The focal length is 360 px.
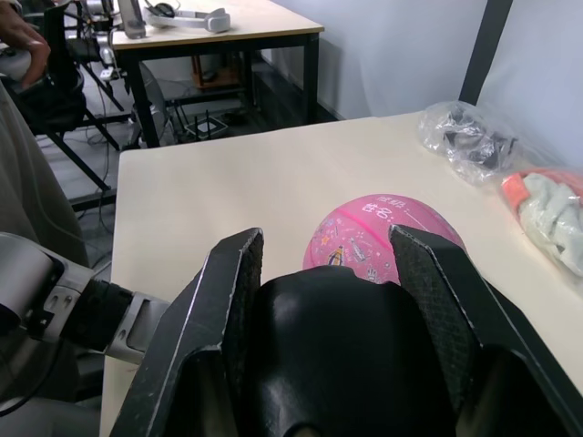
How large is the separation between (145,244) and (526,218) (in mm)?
592

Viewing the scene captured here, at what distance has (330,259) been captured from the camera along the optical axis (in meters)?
0.34

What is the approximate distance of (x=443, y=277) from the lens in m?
0.07

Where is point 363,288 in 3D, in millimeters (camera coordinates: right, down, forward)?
(16, 17, 81)

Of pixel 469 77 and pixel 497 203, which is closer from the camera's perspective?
pixel 497 203

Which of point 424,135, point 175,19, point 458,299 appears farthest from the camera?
point 175,19

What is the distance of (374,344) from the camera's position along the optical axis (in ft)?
0.23

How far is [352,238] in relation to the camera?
1.081 feet

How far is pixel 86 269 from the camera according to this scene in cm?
32.0

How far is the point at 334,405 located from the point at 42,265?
31.8cm

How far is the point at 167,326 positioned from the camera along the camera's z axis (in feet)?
0.20

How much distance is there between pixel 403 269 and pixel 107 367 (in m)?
0.40

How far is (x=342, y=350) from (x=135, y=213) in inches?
23.84

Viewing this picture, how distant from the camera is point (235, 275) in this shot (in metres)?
0.07

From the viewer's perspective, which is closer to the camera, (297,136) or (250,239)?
(250,239)

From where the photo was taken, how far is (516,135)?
0.69m

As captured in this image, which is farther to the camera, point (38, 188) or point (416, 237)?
point (38, 188)

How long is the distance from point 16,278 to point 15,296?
0.046ft

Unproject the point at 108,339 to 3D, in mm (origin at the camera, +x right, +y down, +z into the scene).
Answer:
(-159, 108, 305)

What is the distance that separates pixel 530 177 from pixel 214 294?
676 mm

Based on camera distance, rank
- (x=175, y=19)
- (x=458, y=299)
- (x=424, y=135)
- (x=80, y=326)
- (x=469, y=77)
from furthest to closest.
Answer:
(x=175, y=19) > (x=469, y=77) > (x=424, y=135) > (x=80, y=326) > (x=458, y=299)

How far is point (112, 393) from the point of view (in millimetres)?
366

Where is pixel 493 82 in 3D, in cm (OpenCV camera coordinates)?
(54.0, -35.6, 94.6)
